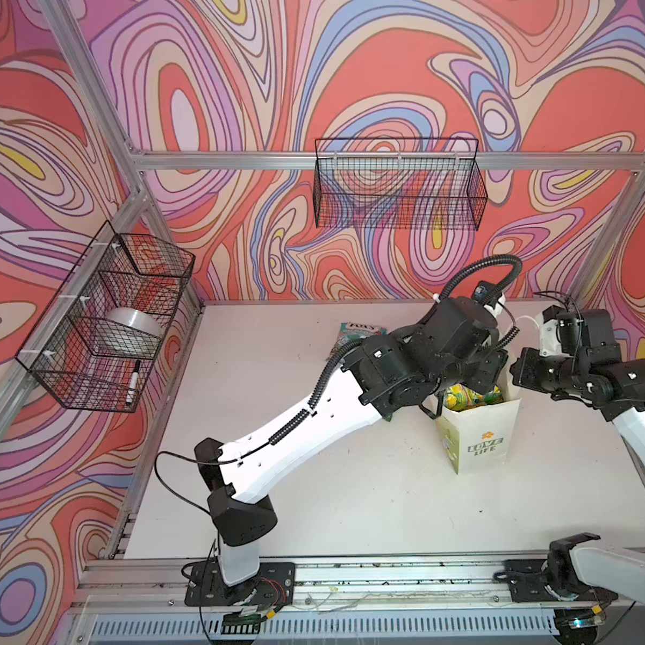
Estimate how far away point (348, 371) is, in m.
0.441
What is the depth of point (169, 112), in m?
0.855
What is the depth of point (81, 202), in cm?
78.1
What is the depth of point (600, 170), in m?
0.977
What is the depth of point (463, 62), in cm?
80.9
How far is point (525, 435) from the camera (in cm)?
94.9
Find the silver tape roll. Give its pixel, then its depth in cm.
(135, 321), 74.8 cm
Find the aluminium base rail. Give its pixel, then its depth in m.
(339, 600), 0.737 m
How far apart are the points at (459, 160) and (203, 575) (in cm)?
101.9
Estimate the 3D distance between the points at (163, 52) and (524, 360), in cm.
90.1
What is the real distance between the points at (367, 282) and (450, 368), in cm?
78.5
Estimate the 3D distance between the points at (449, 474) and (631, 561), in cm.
39.7
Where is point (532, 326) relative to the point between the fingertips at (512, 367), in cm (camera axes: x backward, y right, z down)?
6.3, 1.2, -7.8
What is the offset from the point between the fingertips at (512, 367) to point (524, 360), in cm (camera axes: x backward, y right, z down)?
10.8, -2.0, -1.9
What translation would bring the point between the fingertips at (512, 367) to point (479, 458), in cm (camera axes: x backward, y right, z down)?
-6.2, -4.7, 19.2
